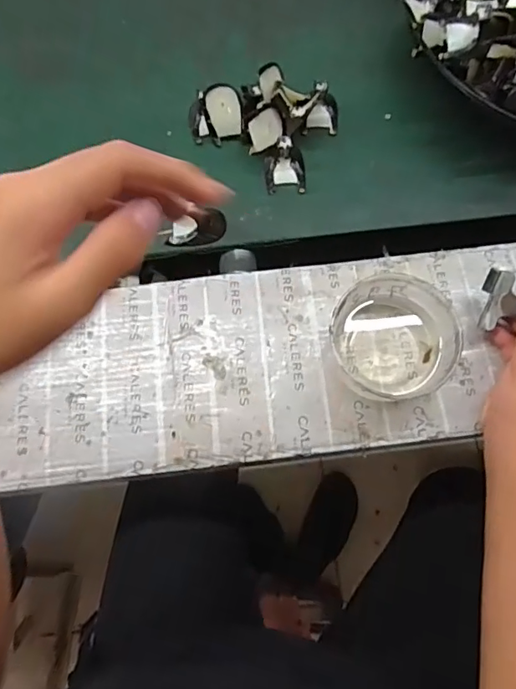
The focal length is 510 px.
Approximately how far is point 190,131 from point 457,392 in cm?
44.8

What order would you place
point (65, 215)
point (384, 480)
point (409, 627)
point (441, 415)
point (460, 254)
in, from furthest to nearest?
point (384, 480), point (409, 627), point (460, 254), point (441, 415), point (65, 215)

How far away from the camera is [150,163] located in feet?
0.699

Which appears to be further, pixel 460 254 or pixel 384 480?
pixel 384 480

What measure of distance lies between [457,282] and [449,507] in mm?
328

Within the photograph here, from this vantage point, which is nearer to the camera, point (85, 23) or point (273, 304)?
point (273, 304)

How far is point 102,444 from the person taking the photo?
19.94 inches

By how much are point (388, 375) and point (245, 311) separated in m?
0.161

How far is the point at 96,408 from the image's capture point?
0.516m

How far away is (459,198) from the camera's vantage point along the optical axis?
1.991ft

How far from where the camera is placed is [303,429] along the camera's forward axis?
19.82 inches

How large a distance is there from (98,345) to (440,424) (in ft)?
1.163

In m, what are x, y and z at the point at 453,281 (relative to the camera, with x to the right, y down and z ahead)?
(0.211, -0.068, 0.541)

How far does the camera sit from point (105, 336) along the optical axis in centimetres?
53.8

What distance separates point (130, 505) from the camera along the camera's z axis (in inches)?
31.95

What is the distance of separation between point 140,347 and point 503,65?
19.76 inches

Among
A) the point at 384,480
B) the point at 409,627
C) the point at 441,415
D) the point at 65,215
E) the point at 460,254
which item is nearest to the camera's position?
the point at 65,215

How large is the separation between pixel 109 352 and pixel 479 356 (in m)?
0.382

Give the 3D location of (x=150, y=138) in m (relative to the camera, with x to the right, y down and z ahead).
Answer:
(-0.134, -0.259, 0.627)

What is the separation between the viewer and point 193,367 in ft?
1.714

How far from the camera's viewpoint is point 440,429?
0.497m

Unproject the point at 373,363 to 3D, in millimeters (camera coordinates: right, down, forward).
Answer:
(115, 19, 507)

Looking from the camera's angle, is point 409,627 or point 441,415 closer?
point 441,415
